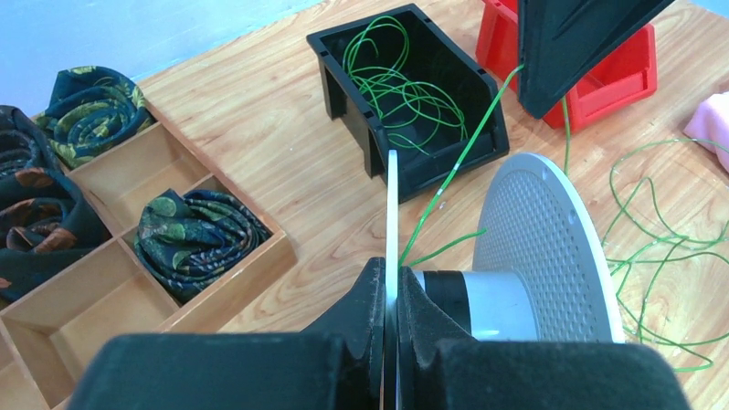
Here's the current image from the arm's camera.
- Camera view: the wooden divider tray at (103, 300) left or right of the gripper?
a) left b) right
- a) left
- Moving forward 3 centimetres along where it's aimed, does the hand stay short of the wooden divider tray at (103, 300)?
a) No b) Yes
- b) Yes
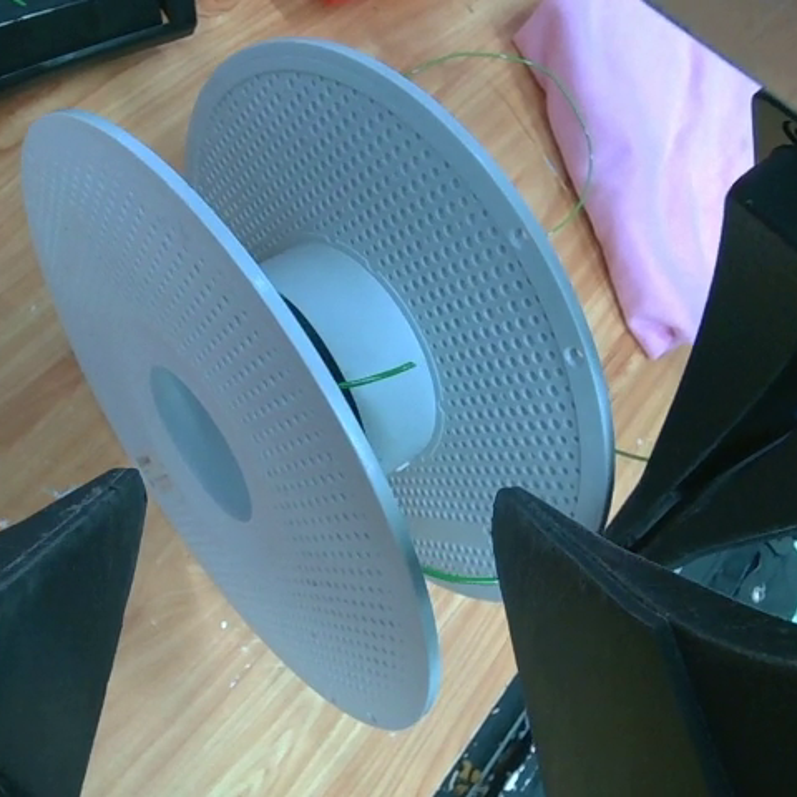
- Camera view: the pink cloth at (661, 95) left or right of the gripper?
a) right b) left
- a) right
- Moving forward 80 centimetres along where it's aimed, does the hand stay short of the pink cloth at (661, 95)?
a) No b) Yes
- a) No
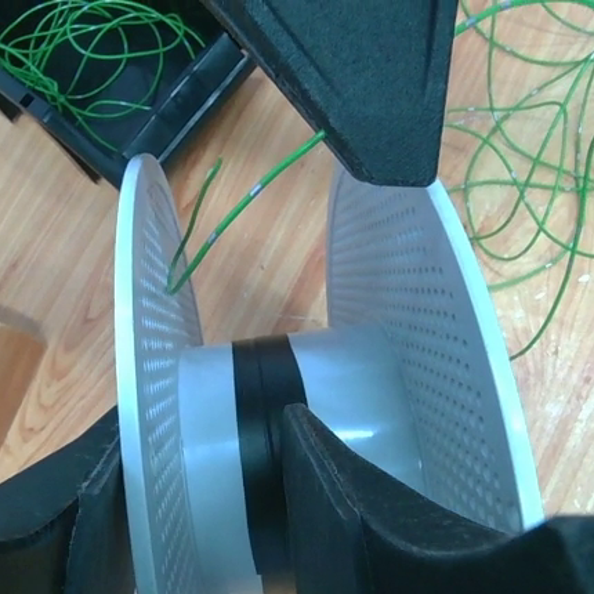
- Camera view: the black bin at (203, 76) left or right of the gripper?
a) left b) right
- a) left
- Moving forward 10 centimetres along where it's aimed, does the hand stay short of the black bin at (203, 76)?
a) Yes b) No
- a) Yes
